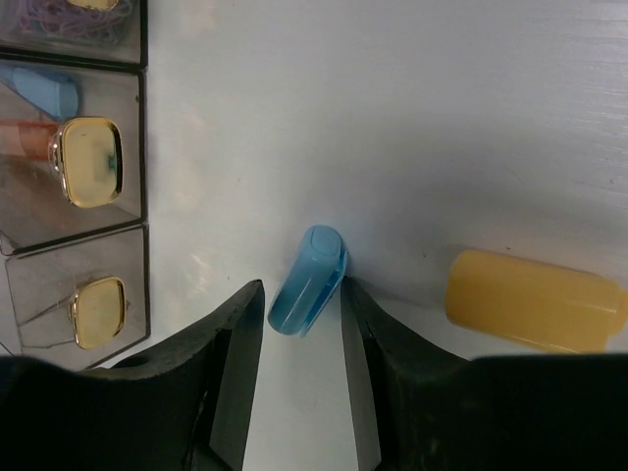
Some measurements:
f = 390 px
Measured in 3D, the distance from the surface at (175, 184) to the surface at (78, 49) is 2.7 inches.
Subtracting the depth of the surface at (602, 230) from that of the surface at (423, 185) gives 0.9 inches.
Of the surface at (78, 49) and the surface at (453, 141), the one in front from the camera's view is the surface at (453, 141).
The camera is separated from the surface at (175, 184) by 7.6 inches.
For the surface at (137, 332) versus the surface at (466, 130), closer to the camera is the surface at (466, 130).
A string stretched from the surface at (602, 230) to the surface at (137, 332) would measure 9.1 inches.
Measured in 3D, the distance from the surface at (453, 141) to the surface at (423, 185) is 0.7 inches.
